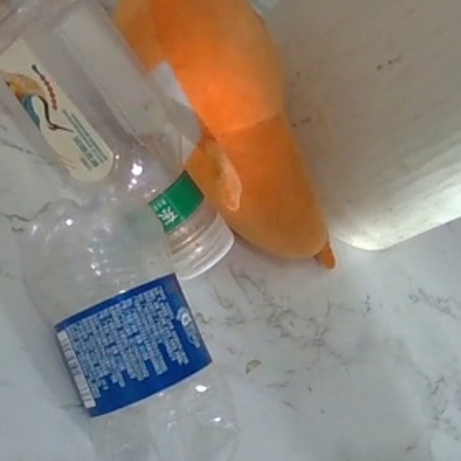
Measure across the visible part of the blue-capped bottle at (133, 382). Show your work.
Actual size ~ 5.5 cm
Edge pixels: (83, 403), (208, 352)
Size in pixels = sqrt((208 - 83)**2 + (403 - 352)**2) = 135 px
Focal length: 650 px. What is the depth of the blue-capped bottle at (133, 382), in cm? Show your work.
Distance = focal length * actual size / size in pixels = 650 * 5.5 / 135 = 26.5 cm
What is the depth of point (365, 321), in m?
0.468
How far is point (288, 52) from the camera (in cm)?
45.7
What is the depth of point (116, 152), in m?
0.313
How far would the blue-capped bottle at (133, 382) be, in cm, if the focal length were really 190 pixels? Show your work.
Distance = focal length * actual size / size in pixels = 190 * 5.5 / 135 = 7.7 cm
